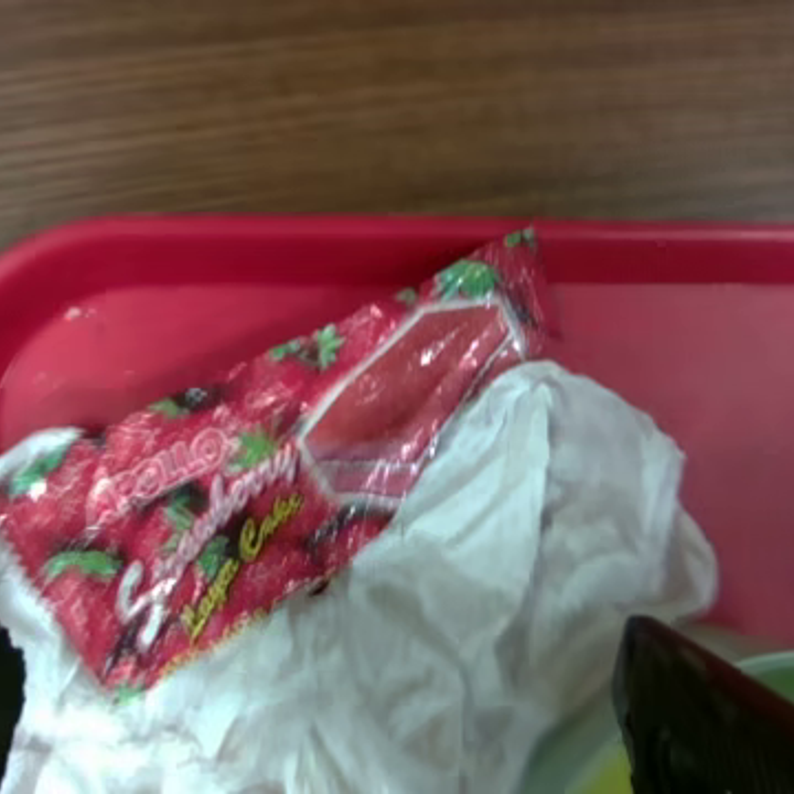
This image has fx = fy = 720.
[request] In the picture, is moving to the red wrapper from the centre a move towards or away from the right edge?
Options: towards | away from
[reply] away from
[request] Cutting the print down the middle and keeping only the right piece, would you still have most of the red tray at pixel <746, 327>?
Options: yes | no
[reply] yes
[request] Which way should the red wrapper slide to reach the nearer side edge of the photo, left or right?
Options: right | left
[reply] left
